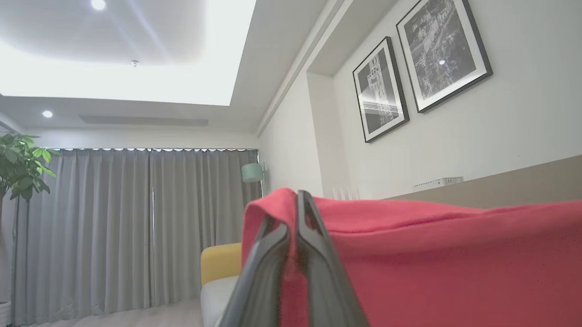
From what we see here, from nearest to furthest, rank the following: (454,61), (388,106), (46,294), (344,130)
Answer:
(454,61) → (388,106) → (344,130) → (46,294)

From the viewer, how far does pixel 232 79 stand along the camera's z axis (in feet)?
9.023

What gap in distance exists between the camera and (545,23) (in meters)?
0.932

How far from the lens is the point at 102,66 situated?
2424mm

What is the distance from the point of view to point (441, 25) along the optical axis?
1.333 m

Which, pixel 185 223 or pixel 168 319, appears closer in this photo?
pixel 168 319

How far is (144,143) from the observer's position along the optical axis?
11.055 feet

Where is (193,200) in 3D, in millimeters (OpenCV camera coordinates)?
(-1329, 513, 3417)

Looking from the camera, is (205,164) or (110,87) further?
(205,164)

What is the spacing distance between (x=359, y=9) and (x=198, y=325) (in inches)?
109.89

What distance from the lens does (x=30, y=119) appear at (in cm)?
279.6

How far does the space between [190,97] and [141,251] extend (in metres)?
1.987

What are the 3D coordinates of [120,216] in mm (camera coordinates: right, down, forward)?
(-2124, 664, 3062)

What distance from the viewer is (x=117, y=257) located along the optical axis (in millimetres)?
2931

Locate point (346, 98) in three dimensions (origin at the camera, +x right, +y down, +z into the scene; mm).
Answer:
(472, -555, 2182)

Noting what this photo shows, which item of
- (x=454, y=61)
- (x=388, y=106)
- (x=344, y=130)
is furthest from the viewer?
(x=344, y=130)

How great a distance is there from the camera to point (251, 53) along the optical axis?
2.315m

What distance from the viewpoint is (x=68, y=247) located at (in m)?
2.783

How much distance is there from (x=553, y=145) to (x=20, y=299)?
4510 millimetres

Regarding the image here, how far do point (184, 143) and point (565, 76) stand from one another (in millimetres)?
3658

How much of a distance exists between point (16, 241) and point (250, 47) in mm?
3341

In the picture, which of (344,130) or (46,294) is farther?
(46,294)

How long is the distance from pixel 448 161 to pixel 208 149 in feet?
10.172
